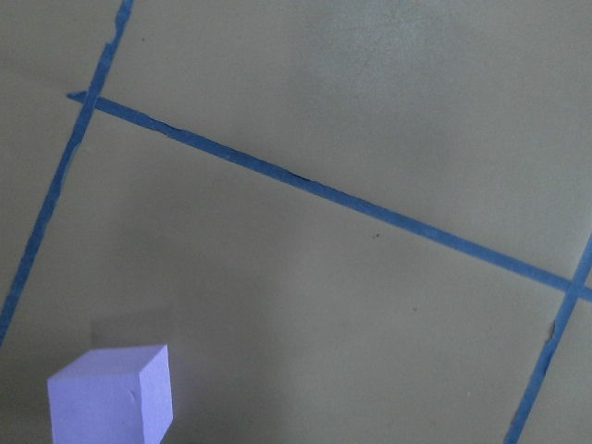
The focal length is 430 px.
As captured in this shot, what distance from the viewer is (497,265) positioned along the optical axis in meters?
0.336

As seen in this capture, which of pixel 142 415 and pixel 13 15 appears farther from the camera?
pixel 13 15

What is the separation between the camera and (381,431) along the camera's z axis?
0.338 m

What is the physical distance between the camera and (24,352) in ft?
1.096

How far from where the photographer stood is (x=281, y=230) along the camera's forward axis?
0.334 m

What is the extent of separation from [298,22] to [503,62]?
0.534 feet

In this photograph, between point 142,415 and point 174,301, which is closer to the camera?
point 142,415

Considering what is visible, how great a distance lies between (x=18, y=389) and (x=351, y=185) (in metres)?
0.308

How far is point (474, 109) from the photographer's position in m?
0.333

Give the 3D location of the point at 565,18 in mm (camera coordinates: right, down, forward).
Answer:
(210, -158, 332)

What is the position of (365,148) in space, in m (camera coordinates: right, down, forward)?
(0.053, -0.056, 0.333)

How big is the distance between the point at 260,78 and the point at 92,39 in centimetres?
13.3

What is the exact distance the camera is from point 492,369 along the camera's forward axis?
338 millimetres

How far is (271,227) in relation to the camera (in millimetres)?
334

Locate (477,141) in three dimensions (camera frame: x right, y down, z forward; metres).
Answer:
(0.141, -0.062, 0.334)

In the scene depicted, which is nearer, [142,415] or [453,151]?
[142,415]

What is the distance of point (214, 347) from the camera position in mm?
336

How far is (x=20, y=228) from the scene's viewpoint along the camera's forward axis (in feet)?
1.090

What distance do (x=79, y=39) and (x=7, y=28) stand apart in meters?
0.056

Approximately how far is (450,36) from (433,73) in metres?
0.032

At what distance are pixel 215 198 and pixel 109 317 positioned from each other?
4.93 inches
